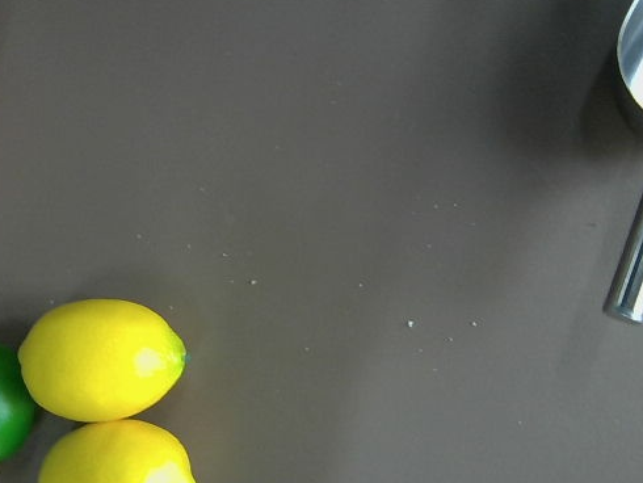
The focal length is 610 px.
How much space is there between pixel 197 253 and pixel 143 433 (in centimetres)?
10.8

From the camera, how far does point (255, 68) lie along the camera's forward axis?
0.377 metres

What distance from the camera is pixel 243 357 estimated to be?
1.216ft

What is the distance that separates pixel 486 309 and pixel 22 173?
0.302m

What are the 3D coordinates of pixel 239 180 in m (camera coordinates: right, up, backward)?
(-0.050, 0.038, -0.375)

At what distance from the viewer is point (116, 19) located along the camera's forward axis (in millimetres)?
390

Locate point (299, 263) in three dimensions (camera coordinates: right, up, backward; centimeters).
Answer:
(-1.3, -1.3, -36.8)

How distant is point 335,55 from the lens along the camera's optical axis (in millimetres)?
371

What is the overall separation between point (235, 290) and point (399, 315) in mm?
101

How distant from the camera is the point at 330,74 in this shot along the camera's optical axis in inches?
14.61

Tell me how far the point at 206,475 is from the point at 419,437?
13.1 centimetres

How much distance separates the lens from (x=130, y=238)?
0.383 m

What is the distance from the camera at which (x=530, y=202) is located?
13.89 inches

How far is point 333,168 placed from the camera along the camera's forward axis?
14.50 inches

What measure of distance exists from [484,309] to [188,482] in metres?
0.193

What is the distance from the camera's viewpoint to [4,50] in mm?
399

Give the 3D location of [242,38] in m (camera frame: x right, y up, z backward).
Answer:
(-0.049, 0.126, -0.379)

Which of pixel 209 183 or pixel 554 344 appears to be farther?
pixel 209 183

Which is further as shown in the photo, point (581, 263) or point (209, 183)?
point (209, 183)

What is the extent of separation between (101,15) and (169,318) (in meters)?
0.198
